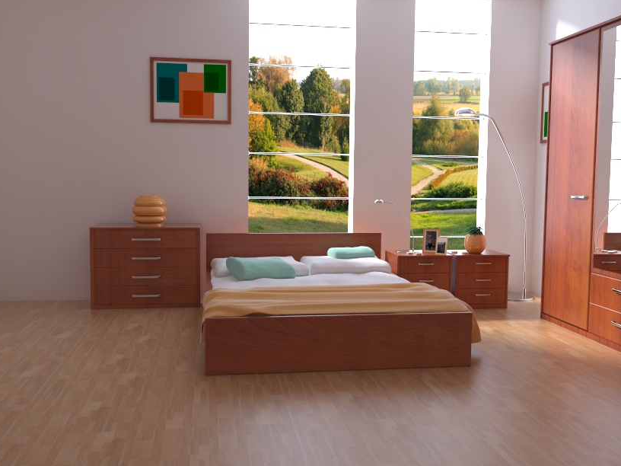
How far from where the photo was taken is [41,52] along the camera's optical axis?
5289mm

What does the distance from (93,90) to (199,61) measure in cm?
87

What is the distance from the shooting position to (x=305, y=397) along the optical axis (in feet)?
10.3

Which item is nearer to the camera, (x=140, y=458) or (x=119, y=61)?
(x=140, y=458)

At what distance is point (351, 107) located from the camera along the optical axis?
19.1 ft

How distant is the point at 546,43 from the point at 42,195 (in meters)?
4.39

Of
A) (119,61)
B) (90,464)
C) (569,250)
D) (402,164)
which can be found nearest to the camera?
(90,464)

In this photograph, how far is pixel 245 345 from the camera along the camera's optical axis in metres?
3.47

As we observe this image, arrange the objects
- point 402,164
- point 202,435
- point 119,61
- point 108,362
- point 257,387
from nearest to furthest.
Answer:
point 202,435, point 257,387, point 108,362, point 119,61, point 402,164

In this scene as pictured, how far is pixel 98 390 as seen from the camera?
3198 mm

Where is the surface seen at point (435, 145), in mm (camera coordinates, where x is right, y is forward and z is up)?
(1445, 7763, 1014)

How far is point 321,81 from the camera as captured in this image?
772cm

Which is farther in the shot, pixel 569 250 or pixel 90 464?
pixel 569 250

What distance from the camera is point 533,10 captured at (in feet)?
19.2

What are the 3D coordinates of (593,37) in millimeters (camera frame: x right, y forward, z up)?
(1799, 4265, 1242)

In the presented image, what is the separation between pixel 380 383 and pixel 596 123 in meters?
2.23

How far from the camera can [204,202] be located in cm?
557

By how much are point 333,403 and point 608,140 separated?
2.41 meters

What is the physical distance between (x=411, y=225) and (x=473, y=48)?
2.12m

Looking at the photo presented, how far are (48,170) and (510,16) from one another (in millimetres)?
4083

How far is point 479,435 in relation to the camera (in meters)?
2.69

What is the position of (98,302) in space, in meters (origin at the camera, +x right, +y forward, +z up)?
(-1.60, 5.12, -0.53)
